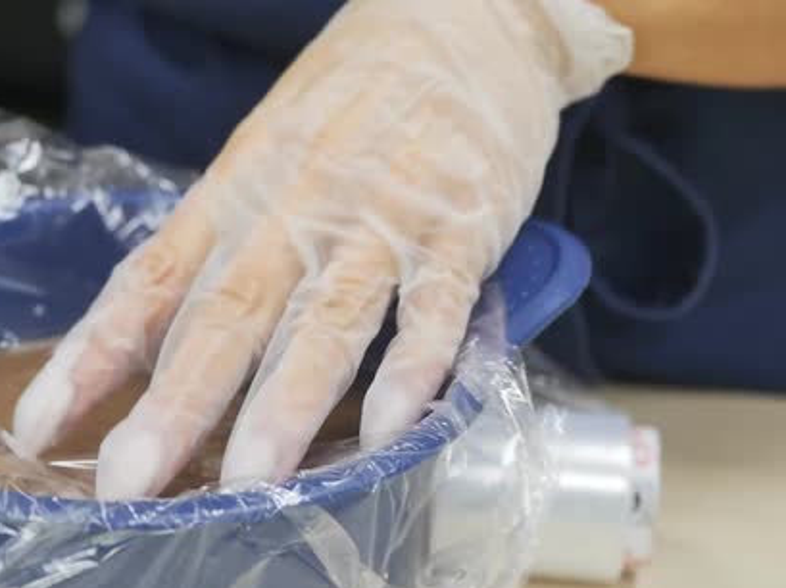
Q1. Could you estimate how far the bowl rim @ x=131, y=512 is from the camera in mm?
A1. Close to 496 mm.

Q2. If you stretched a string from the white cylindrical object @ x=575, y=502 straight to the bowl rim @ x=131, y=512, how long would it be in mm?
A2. Estimated: 207 mm.

